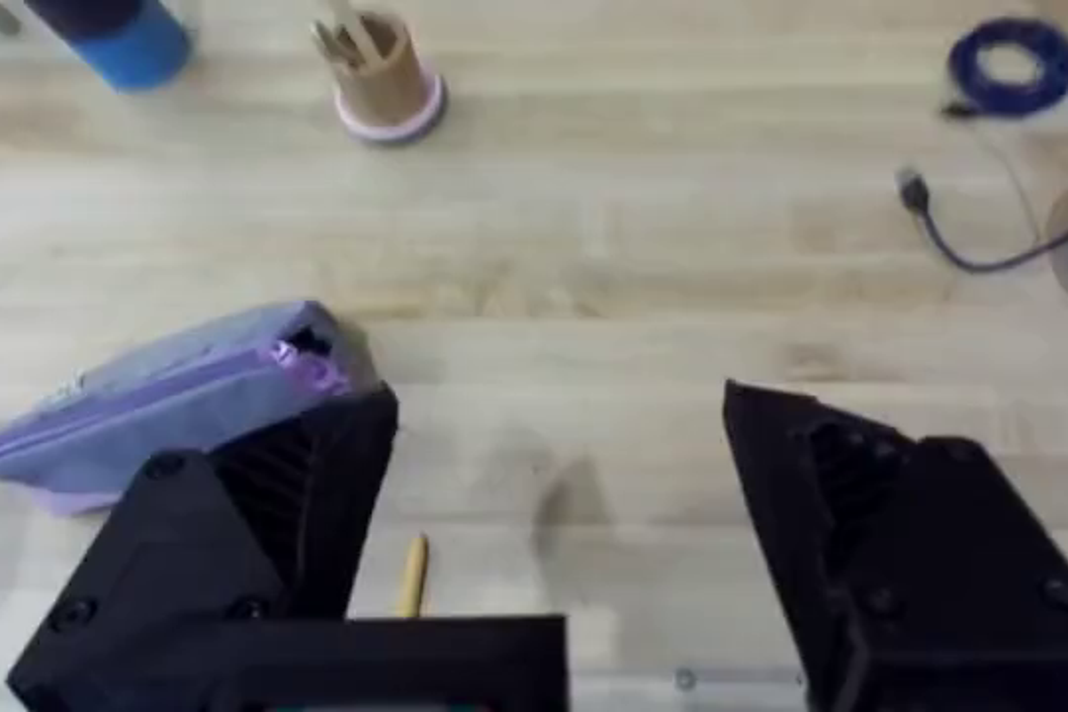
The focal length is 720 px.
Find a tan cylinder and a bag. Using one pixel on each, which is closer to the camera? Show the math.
Tan cylinder: pixel (380, 86), depth ≈ 49.0 cm
Bag: pixel (226, 376), depth ≈ 40.0 cm
Comparison: 40.0 < 49.0
Closer: bag
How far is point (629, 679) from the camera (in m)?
0.427
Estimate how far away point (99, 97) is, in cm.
57.5
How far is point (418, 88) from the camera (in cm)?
51.6
